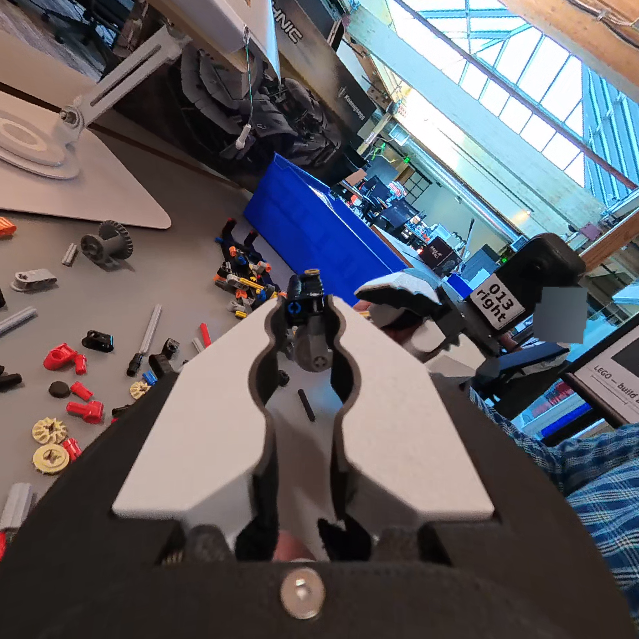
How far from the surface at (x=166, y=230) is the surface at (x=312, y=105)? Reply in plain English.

Between the surface at (x=312, y=105) and the surface at (x=166, y=230), the distance is 42.3 cm.

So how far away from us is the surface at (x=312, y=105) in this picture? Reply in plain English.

From the lens, the surface at (x=312, y=105) is about 65.2 cm away.

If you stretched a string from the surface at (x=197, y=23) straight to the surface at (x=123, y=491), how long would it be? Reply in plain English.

distance from the surface at (x=197, y=23) to the surface at (x=123, y=491) is roughly 33.7 cm

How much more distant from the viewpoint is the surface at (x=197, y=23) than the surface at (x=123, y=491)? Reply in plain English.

Taking the surface at (x=123, y=491) as the reference, the surface at (x=197, y=23) is farther away by 21.9 cm.

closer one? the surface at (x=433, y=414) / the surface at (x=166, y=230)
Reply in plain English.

The nearer to the camera, of the surface at (x=433, y=414) and the surface at (x=166, y=230), is the surface at (x=433, y=414).

